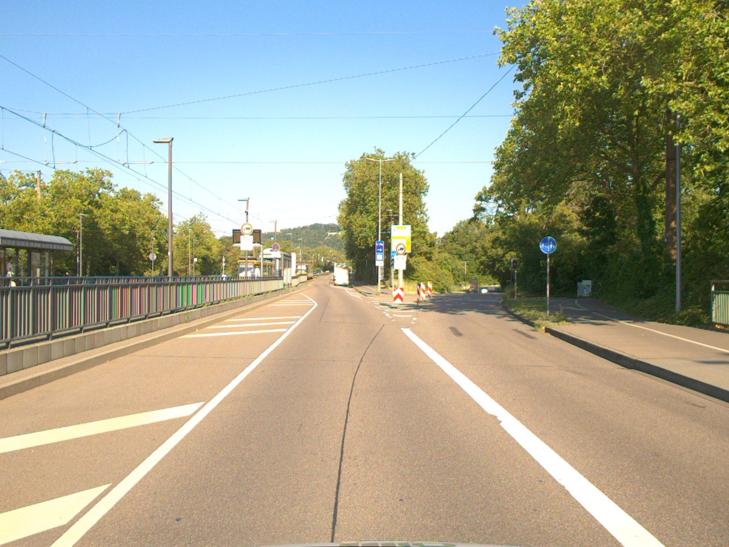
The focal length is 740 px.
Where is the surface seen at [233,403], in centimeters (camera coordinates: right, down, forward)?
(-159, 151, 896)

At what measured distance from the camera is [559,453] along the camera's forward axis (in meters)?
6.69

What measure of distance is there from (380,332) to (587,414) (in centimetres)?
1314

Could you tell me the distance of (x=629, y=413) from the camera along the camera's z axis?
884 cm

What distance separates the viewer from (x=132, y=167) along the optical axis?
2915 centimetres

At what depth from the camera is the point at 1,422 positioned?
7.62m

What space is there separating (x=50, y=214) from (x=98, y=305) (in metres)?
60.7

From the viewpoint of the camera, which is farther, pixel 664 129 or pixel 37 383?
pixel 664 129

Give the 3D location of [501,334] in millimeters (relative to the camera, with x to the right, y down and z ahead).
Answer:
(4034, 1716, 21650)

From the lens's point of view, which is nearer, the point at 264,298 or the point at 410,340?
the point at 410,340

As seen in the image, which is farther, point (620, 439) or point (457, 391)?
point (457, 391)

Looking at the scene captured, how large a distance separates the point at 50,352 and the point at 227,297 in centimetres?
1761

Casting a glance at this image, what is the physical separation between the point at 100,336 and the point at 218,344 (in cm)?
337

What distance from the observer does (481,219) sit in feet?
236

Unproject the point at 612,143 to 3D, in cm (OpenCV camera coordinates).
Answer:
(1051, -526, 3121)

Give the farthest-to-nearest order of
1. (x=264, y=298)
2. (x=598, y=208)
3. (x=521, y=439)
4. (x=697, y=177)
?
(x=598, y=208) → (x=264, y=298) → (x=697, y=177) → (x=521, y=439)

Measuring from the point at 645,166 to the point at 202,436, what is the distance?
108 ft

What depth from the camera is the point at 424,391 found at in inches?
401

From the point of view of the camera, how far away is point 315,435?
717cm

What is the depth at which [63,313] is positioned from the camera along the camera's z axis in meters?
12.1

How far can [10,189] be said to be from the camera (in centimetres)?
6671

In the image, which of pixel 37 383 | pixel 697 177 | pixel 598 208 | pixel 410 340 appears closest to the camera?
pixel 37 383

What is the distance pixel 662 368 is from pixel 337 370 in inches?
224
